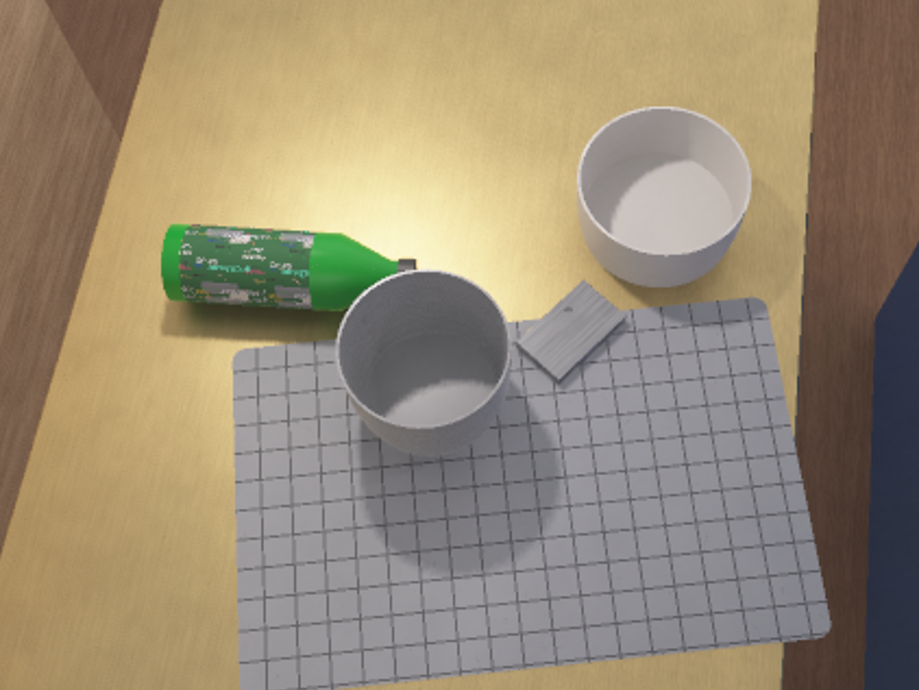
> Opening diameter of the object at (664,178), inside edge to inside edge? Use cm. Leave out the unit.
13.6
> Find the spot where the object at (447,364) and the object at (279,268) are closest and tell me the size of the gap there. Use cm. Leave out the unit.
1.7
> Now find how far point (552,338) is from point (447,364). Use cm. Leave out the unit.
8.8
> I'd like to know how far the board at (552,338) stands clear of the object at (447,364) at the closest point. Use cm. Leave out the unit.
2.3
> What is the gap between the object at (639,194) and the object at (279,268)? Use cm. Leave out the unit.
14.0
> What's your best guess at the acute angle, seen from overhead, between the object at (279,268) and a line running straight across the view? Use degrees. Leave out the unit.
5
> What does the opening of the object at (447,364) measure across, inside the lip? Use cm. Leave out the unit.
12.6
